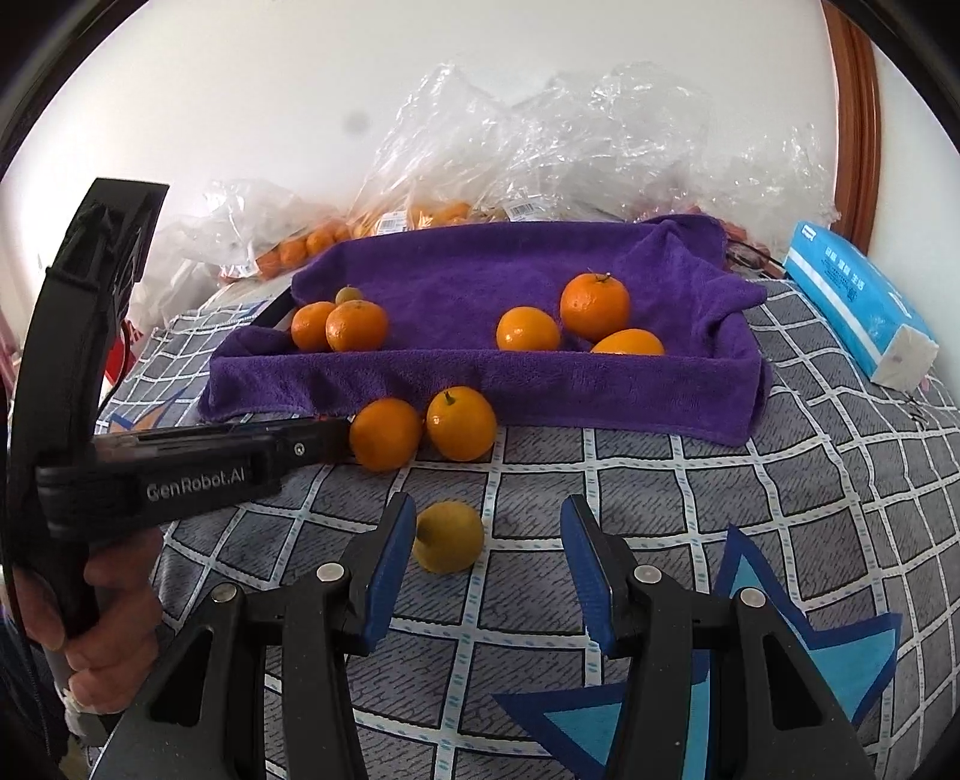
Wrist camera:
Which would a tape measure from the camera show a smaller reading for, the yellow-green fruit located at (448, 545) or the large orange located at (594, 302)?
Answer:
The yellow-green fruit
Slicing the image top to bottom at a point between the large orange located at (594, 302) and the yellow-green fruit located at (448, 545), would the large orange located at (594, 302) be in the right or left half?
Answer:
Right
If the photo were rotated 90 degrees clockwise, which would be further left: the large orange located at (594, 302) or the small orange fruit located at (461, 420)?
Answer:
The small orange fruit
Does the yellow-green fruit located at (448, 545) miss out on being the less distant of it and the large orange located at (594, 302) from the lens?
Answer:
No
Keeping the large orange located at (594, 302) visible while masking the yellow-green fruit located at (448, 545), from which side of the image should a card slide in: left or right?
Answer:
Left
